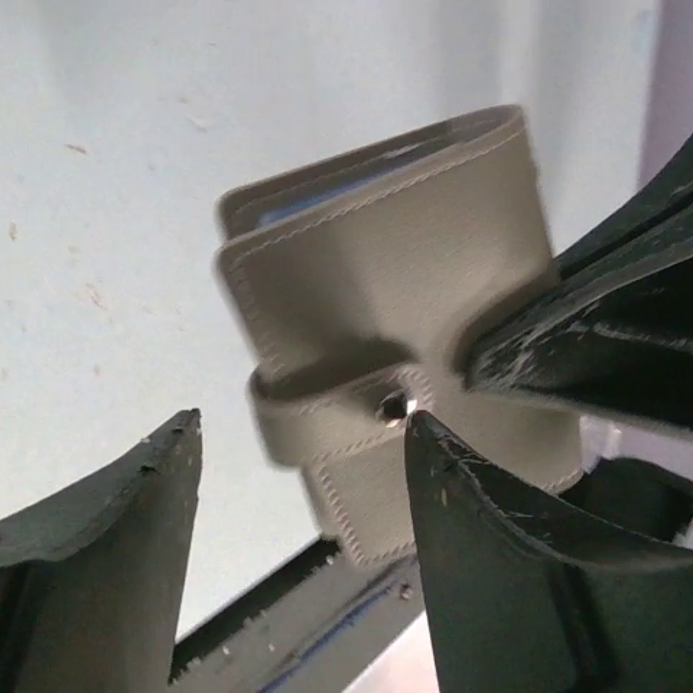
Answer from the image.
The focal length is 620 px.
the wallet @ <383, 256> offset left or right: 1.8 cm to the right
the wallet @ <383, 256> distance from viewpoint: 13.5 cm
